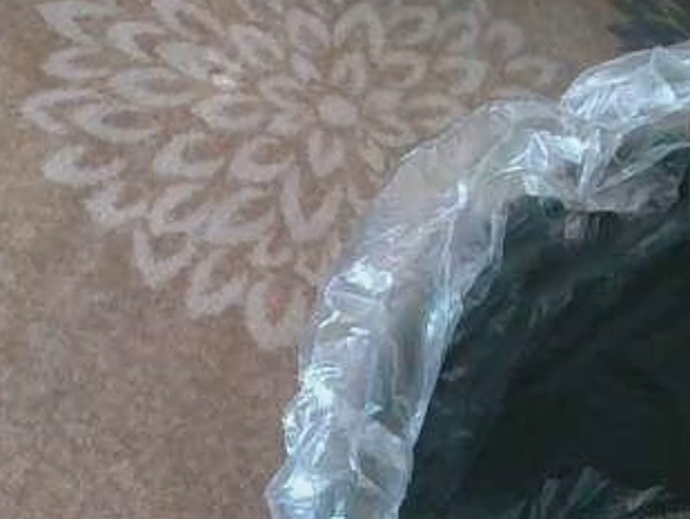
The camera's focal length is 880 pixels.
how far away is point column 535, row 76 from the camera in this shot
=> 797 millimeters
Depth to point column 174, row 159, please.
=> 620 millimeters
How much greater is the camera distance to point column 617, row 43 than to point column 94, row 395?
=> 360 millimeters
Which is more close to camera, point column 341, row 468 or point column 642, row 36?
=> point column 341, row 468
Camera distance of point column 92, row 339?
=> 521 millimeters
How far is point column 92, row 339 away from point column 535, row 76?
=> 465 millimeters
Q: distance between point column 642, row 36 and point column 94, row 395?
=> 634 millimeters
